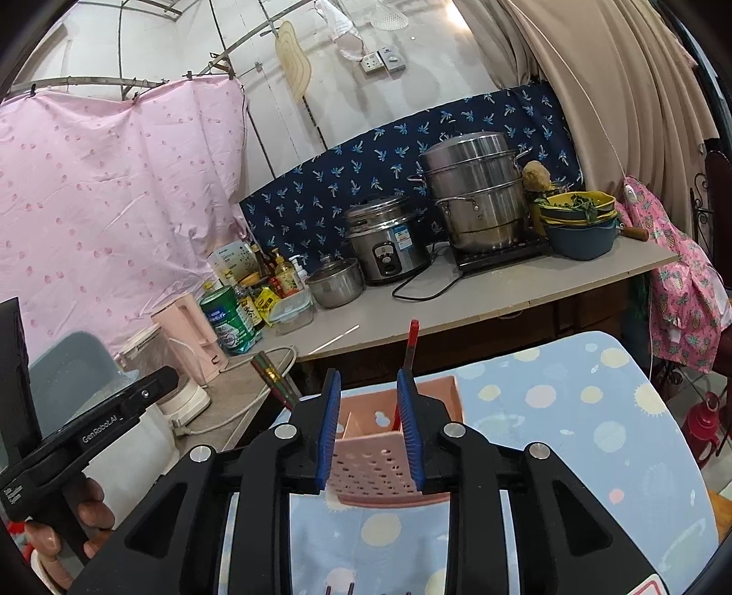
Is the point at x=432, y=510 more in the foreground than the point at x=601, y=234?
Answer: Yes
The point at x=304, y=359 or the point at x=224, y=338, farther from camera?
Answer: The point at x=224, y=338
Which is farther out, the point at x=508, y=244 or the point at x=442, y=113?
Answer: The point at x=442, y=113
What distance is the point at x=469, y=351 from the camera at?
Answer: 28.1 inches
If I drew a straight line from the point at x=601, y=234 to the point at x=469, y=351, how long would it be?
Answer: 18.8 inches
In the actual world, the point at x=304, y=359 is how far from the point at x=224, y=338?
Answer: 12.7 inches
